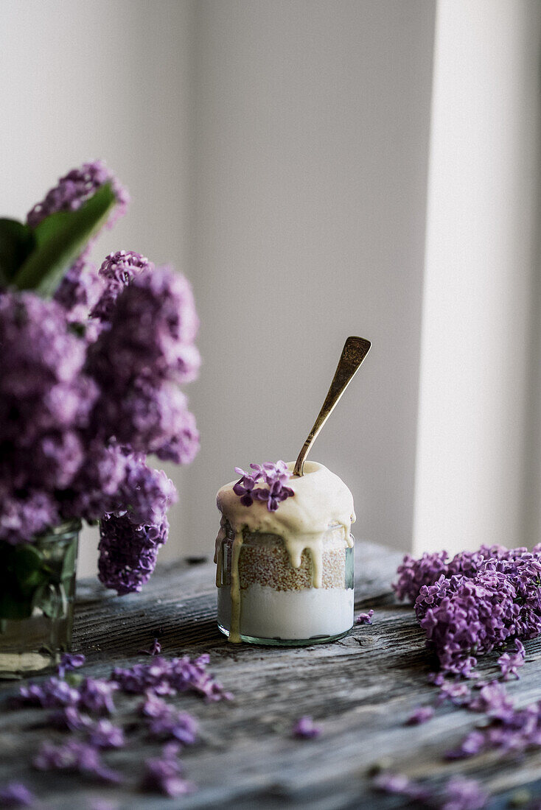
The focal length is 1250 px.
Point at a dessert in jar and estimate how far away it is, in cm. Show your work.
Position in the image: (284, 556)
Endpoints: (283, 643), (287, 465)
Size in the image = √((287 - 283)² + (643 - 465)²) = 178 px
True size ≈ 9.2 cm
Depth = focal length × true size / size in the image = 1250 × 9.2 / 178 = 64.6 cm
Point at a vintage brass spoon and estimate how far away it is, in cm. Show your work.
Position in the image: (335, 391)
Endpoints: (292, 474), (363, 338)
Size in the image = √((363 - 292)² + (474 - 338)²) = 153 px
True size ≈ 8.2 cm
Depth = focal length × true size / size in the image = 1250 × 8.2 / 153 = 67.0 cm
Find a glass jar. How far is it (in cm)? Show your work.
Position in the image: (288, 590)
Endpoints: (217, 583), (353, 594)
Size in the image = √((353 - 217)² + (594 - 583)²) = 136 px
True size ≈ 7.1 cm
Depth = focal length × true size / size in the image = 1250 × 7.1 / 136 = 65.3 cm
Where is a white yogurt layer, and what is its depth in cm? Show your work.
Position in the image: (290, 613)
Endpoints: (218, 610), (353, 613)
Size in the image = √((353 - 218)² + (613 - 610)²) = 135 px
True size ≈ 7.0 cm
Depth = focal length × true size / size in the image = 1250 × 7.0 / 135 = 64.8 cm
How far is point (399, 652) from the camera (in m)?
0.65
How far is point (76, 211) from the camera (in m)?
0.57
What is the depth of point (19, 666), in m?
0.60
